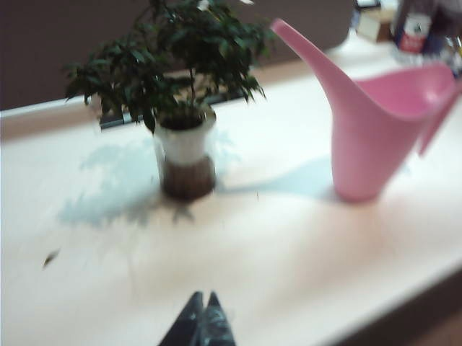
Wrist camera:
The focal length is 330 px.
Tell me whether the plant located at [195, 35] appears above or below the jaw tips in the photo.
above
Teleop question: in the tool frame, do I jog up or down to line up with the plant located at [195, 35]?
up
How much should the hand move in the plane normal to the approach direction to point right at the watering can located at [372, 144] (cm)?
right 20.1 cm, down 11.4 cm
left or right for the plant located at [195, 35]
left
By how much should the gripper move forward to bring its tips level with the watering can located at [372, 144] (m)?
0.373 m
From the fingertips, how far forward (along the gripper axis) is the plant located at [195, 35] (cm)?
33.9 cm
